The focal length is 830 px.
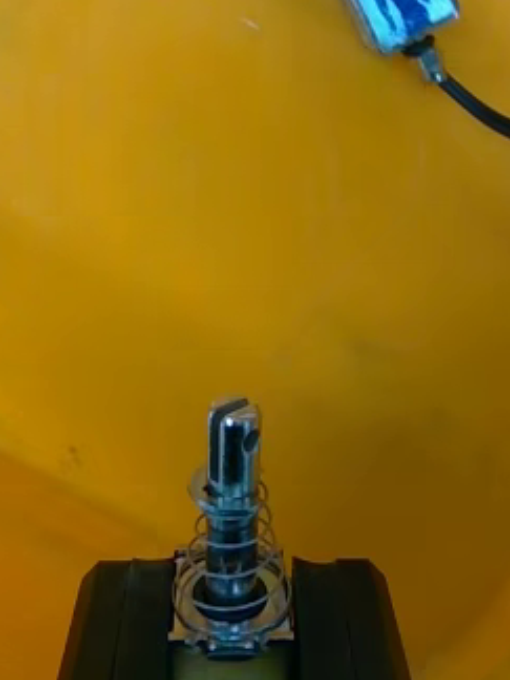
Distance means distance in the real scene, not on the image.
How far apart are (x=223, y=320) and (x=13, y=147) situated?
5.7 cm

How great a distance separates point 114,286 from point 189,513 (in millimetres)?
61

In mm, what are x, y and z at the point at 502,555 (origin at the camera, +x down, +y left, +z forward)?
(51, -60, 212)

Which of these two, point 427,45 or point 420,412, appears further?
point 420,412

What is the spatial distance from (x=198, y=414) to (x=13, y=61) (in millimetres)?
87

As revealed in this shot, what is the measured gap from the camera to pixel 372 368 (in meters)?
0.186

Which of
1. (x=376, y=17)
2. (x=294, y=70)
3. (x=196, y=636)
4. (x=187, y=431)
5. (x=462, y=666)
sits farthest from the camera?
(x=462, y=666)

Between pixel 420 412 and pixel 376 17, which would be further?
pixel 420 412

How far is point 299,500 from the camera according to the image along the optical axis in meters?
0.203

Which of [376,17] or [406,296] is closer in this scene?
[376,17]

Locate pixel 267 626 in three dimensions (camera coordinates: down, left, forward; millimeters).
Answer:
(31, -1, 97)

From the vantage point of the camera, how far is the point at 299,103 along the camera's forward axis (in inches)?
6.14

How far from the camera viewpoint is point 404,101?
15.6cm

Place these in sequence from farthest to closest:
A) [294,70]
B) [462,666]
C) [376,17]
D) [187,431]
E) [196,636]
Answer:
[462,666]
[187,431]
[294,70]
[376,17]
[196,636]

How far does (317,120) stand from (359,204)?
0.065ft

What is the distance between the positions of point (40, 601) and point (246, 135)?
0.103 m

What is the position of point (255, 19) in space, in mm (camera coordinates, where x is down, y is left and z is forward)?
(-60, 0, 148)

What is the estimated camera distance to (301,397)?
18.9cm

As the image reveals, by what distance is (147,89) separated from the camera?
15.4 cm

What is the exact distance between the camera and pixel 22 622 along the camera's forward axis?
0.172 meters

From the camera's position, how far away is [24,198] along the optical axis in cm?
16.5

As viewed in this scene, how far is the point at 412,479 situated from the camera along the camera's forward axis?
0.200 meters
